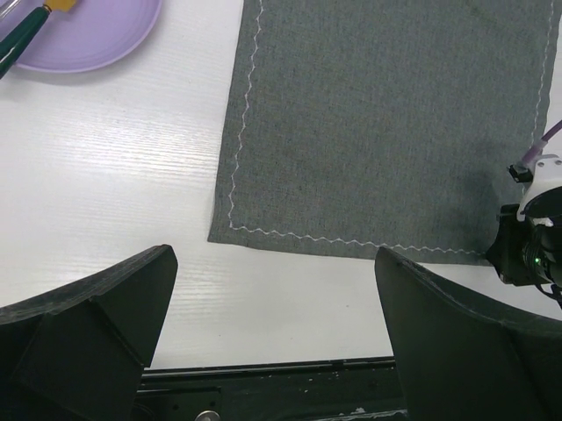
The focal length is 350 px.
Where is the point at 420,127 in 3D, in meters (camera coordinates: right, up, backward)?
(0.183, 0.117, -0.463)

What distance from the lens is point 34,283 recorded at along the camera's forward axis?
332 mm

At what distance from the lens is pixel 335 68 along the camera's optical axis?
42.0 centimetres

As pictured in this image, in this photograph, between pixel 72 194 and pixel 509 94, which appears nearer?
pixel 72 194

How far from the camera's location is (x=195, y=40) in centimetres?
36.7

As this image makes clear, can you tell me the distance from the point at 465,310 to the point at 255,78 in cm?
36.4

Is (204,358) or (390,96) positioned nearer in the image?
(204,358)

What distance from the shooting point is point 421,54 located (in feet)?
1.504

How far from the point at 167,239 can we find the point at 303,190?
0.165 meters

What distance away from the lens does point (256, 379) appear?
408 millimetres

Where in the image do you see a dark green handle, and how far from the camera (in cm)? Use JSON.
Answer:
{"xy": [26, 30], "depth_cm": 28.8}

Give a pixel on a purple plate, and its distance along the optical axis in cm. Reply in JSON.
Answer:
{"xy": [89, 36], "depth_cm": 32.9}

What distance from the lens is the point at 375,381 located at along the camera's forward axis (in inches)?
18.20

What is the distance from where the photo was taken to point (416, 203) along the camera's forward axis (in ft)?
1.534

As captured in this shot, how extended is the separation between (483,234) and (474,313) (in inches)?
19.70

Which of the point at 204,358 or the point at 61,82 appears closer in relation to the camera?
the point at 61,82

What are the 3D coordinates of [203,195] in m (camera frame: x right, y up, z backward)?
(-0.089, 0.021, -0.378)

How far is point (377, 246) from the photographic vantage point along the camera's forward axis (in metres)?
0.451

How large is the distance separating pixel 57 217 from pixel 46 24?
180 millimetres
